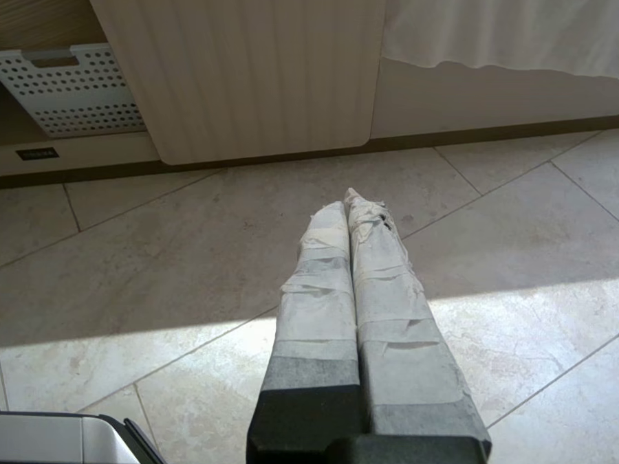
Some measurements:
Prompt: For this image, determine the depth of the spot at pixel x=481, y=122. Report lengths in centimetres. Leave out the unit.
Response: 88.2

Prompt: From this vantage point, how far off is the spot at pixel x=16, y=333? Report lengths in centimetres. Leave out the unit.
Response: 73.4

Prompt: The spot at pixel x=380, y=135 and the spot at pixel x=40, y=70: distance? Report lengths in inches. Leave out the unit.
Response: 24.4

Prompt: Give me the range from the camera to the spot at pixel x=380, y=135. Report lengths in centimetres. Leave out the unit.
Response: 88.0

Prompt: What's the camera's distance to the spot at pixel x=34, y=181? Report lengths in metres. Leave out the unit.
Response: 0.893

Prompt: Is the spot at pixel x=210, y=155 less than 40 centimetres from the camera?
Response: nope

